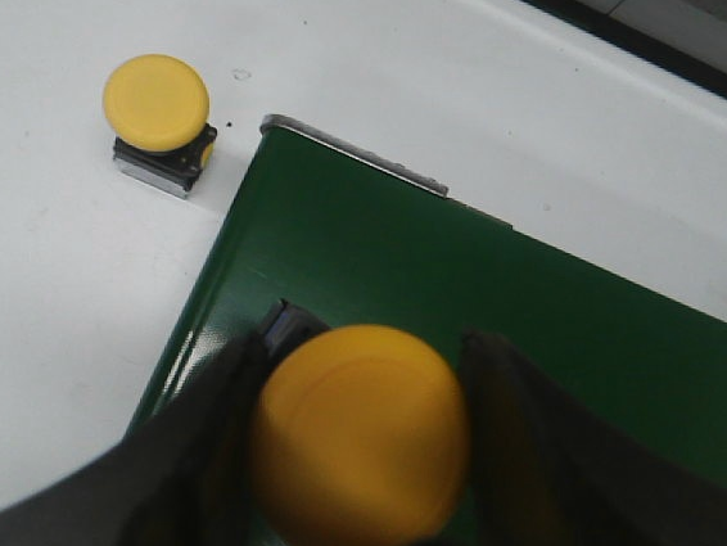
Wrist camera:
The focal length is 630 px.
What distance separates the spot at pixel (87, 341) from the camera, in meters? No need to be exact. 0.29 m
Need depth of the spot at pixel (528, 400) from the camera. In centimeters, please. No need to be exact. 9 cm
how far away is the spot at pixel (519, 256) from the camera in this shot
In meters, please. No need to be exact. 0.27 m
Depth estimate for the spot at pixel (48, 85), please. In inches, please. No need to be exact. 12 in
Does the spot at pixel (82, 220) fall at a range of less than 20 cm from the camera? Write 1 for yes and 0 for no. 0
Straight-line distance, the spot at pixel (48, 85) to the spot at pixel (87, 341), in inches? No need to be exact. 5 in
